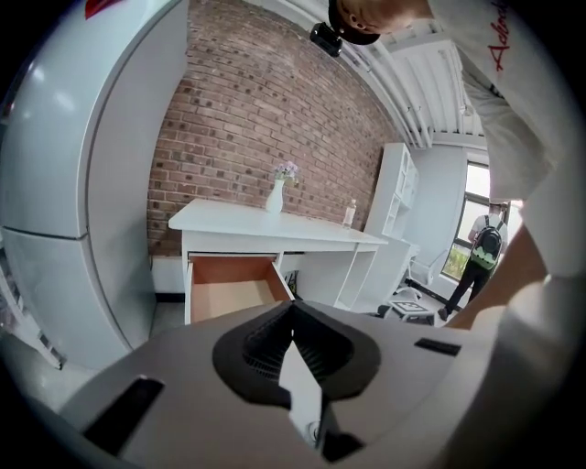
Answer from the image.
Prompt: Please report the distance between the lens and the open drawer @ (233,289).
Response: About 45.4 centimetres.

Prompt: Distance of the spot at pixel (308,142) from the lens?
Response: Depth: 97.6 centimetres.

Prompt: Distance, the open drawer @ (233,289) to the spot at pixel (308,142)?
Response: Best guess: 110.1 centimetres.

